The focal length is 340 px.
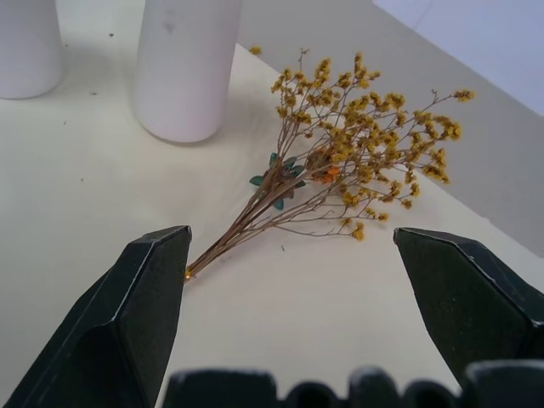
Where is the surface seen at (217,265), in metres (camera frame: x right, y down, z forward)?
(-0.038, 0.047, 0.255)

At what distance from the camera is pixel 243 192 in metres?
0.305

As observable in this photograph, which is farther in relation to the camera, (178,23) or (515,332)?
(178,23)

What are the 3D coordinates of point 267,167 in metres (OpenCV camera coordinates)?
(0.000, -0.037, 0.334)

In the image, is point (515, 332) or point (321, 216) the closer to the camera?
point (515, 332)

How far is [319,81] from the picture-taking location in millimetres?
292

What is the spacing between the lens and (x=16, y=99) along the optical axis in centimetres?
27.0

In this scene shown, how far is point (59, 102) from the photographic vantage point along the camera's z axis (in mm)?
287

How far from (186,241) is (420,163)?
26.9cm

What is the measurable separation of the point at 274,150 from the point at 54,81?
0.206 meters

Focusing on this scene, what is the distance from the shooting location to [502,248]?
428mm

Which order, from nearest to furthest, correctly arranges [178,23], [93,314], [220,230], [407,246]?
[93,314]
[407,246]
[178,23]
[220,230]

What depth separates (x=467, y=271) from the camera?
0.072 m

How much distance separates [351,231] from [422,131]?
0.111m

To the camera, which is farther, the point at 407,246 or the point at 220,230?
the point at 220,230

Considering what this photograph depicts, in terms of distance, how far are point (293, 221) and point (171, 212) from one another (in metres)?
0.107

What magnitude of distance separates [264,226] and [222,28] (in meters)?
0.155

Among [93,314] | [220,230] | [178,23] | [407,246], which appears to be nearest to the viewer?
[93,314]

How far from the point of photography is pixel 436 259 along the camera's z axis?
0.083 meters

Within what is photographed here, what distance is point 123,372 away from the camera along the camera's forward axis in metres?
0.061

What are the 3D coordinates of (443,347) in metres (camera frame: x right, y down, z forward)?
(0.043, 0.035, 0.081)

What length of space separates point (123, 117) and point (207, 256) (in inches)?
6.35

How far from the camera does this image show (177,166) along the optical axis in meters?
0.296
